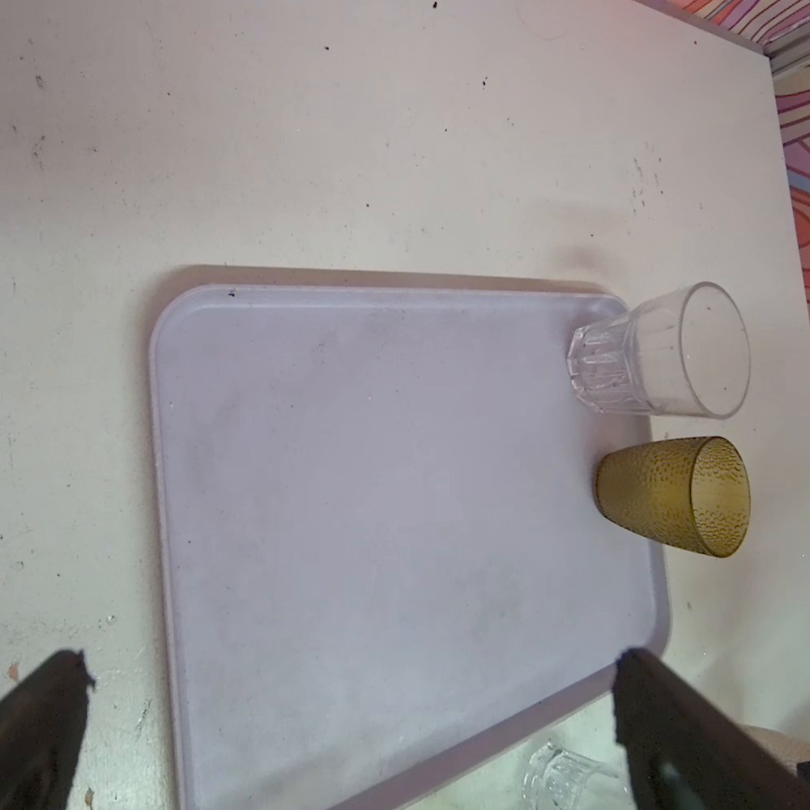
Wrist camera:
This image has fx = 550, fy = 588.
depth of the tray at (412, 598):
32.3 cm
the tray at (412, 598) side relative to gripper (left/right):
Right
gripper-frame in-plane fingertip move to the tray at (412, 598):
Right by 3.9 cm, down by 16.8 cm
